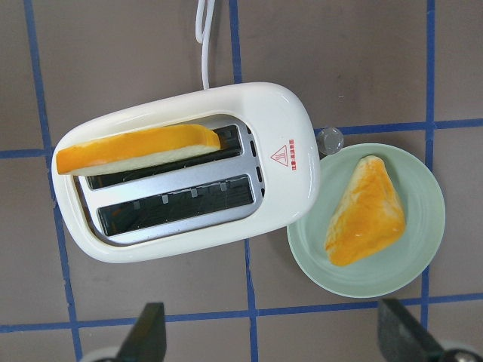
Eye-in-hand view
(1) How far to the side of the end effector does the toaster at (291, 188) lie? Measure in centimetres. Just the number. Count right as positive.
Solution: 2.8
(2) Gripper-frame vertical error to the toaster at (291, 188)? Measure in centimetres. Just the number. Positive means up.
Solution: 3.7
